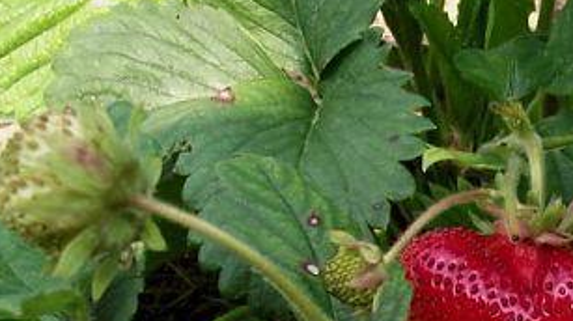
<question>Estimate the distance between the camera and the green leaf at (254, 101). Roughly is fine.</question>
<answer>About 39cm.</answer>
